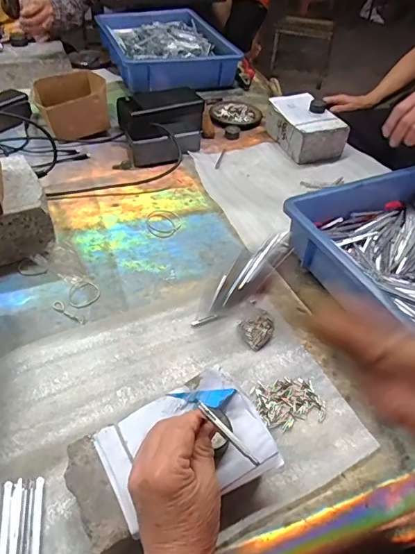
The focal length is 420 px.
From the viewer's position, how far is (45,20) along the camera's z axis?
965 millimetres

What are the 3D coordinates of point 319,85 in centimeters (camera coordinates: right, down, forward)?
(63.1, -108.0, 236.7)

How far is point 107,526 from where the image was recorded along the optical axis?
0.316m

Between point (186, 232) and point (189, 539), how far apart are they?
0.427 meters

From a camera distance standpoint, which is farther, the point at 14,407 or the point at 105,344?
the point at 105,344

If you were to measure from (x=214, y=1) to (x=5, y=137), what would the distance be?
1.532 m

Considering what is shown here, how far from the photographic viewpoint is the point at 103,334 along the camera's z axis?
1.558ft

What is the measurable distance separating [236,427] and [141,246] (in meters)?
0.311

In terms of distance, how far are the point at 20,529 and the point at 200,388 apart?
18.4 cm

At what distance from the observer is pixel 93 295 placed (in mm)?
528

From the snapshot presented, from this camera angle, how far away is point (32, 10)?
36.50 inches

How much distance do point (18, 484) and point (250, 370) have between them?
0.247m

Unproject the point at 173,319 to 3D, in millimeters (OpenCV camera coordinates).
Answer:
(-41, 50, 505)

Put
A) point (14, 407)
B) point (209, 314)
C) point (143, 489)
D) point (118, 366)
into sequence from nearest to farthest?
1. point (143, 489)
2. point (14, 407)
3. point (118, 366)
4. point (209, 314)

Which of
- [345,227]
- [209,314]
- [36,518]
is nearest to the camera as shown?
[36,518]

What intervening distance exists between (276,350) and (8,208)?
14.50 inches

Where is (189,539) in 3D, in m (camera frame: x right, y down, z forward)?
(-0.011, 0.170, 0.272)

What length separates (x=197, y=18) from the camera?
1.114 metres

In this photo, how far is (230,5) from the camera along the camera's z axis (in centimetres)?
190.6

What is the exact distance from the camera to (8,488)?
356 mm

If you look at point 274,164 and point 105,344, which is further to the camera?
point 274,164

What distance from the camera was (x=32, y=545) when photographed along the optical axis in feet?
1.096

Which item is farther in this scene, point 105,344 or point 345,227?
point 345,227
